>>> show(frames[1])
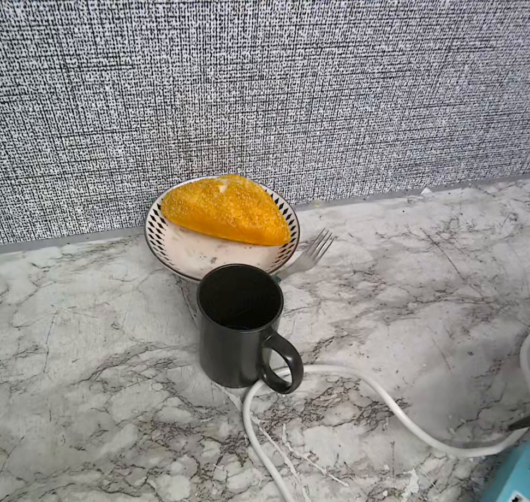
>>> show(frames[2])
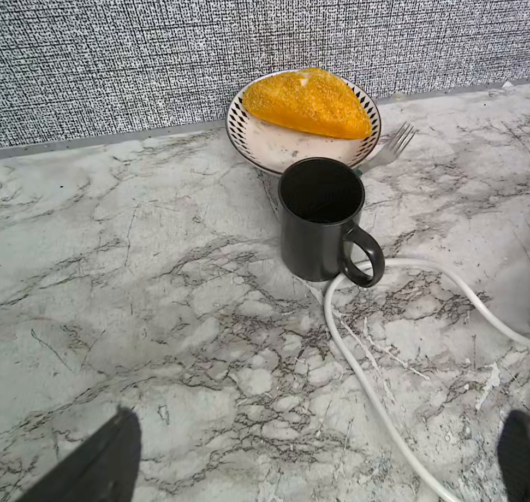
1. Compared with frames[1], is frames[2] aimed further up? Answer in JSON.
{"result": "no"}
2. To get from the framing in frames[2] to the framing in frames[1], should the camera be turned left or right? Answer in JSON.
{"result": "right"}
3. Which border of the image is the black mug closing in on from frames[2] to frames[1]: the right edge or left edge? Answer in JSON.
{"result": "left edge"}
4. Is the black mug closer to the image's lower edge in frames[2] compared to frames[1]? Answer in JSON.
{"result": "no"}
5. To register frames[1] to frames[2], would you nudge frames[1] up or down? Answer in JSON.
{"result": "up"}
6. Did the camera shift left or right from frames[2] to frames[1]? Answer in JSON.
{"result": "right"}
